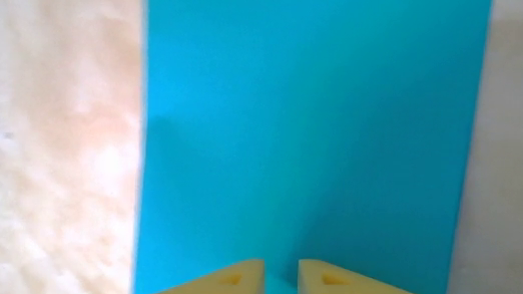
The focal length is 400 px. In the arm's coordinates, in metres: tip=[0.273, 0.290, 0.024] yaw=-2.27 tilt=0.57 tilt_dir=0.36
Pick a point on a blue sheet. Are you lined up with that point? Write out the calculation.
Blue sheet: pixel (319, 11)
Going straight down, the gripper lands at: (317, 243)
Error right in the image ≈ 0.000 m
Error up in the image ≈ 0.062 m
Image right, in the arm's axes = (cos(yaw), sin(yaw)) = (cos(-2.27), sin(-2.27)) = (-0.644, -0.765)
Image up, in the arm's axes = (-sin(yaw), cos(yaw)) = (0.765, -0.644)
Move = error right × image right + error up × image up = 0.000 × (-0.644, -0.765) + 0.062 × (0.765, -0.644) = (0.047, -0.040) m
Goal = tip + move = (0.273, 0.290) + (0.047, -0.040) = (0.320, 0.250) m
Length of the move = √(0.047² + (-0.040)²) = 0.062 m
Lined up (within 0.02 m)? 0.062 ≥ 0.02, so no
